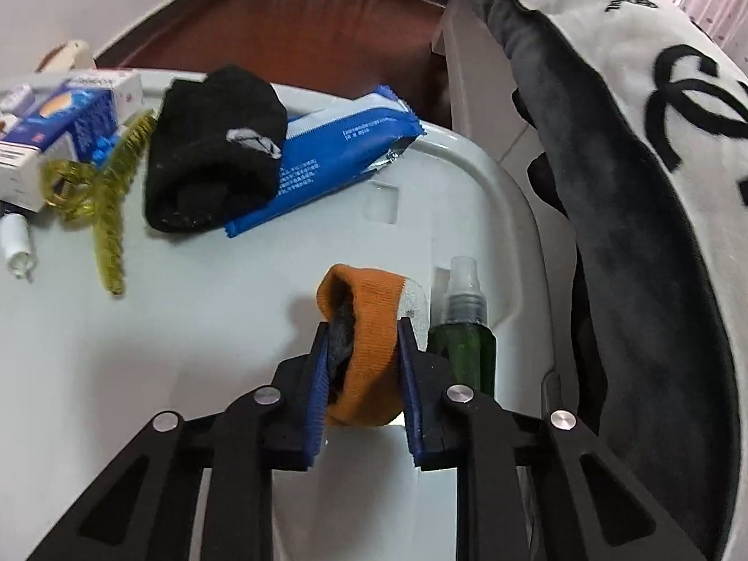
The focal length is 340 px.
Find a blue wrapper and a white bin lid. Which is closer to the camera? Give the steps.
Blue wrapper: pixel (330, 160), depth: about 16.1 cm
White bin lid: pixel (170, 364), depth: about 12.0 cm
Depths: 12.0 < 16.1
Closer to the camera: white bin lid
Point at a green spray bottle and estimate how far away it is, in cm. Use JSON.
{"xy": [464, 325], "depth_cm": 13.8}
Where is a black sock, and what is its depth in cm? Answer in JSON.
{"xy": [214, 143], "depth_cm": 12.6}
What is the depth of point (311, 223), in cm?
16.8
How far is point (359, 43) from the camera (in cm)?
101.9
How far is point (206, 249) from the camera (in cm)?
14.9
